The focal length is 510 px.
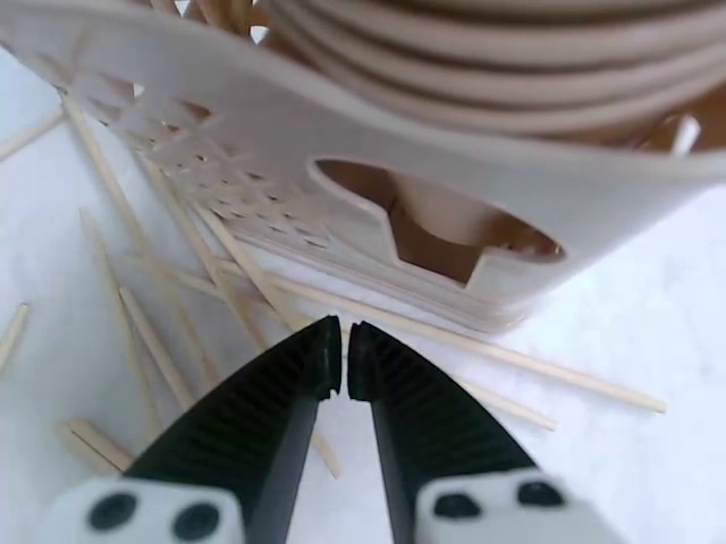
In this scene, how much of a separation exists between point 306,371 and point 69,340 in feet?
0.568

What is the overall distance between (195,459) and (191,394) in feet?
0.476

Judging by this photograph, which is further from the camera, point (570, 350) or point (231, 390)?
point (570, 350)

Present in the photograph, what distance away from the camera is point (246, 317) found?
22.6cm

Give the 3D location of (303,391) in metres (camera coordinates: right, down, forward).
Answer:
(-0.015, 0.025, 0.109)

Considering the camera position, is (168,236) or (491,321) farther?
(168,236)

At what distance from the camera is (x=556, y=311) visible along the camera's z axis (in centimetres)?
21.3

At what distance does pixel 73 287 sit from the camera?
0.794 ft

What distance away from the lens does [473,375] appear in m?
0.210

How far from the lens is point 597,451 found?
19.8 centimetres

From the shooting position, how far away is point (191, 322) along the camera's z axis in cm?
23.0

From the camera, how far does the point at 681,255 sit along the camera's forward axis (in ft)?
0.698

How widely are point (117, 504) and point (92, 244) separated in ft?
0.675

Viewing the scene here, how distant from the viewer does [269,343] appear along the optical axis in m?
0.223

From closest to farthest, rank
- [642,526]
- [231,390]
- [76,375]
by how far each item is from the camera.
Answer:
[231,390] < [642,526] < [76,375]

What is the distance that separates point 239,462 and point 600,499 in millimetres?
161

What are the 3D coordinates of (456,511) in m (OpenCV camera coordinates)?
(0.012, 0.034, 0.073)

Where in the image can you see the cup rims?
(511,57)
